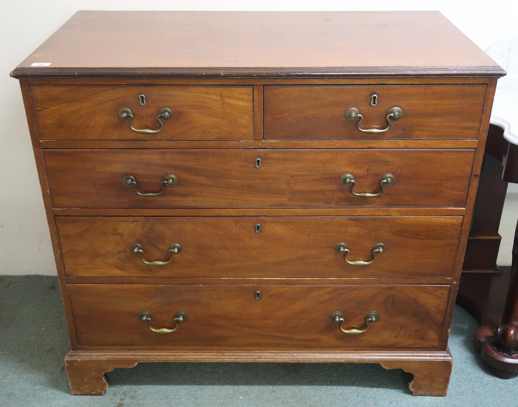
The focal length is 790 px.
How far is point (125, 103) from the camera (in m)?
1.762
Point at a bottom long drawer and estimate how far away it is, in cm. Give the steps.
Pixel: (257, 315)
Opposite edges: (73, 313), (444, 315)
Apparent span = √((444 - 73)² + (315 - 313)²) = 371 px
Real span ≈ 93.4 cm
Depth = focal length · real span / apparent span = 790 · 93.4 / 371 = 198.9 cm
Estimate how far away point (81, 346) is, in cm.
204.6
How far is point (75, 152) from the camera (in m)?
1.810
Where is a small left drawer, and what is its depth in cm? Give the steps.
Pixel: (143, 111)
Opposite edges: (35, 111), (252, 113)
Apparent span = √((252 - 35)² + (113 - 111)²) = 217 px
Real span ≈ 48.2 cm
Depth = focal length · real span / apparent span = 790 · 48.2 / 217 = 175.5 cm
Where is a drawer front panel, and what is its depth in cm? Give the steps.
Pixel: (263, 180)
Opposite edges: (49, 177), (468, 177)
Apparent span = 468 - 49 = 419 px
Real span ≈ 97.1 cm
Depth = focal length · real span / apparent span = 790 · 97.1 / 419 = 183.1 cm
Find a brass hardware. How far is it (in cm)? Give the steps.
Pixel: (390, 118)
Opposite edges: (346, 118), (401, 117)
Apparent span = √((401 - 346)² + (118 - 117)²) = 55 px
Real span ≈ 12.1 cm
Depth = focal length · real span / apparent span = 790 · 12.1 / 55 = 173.8 cm
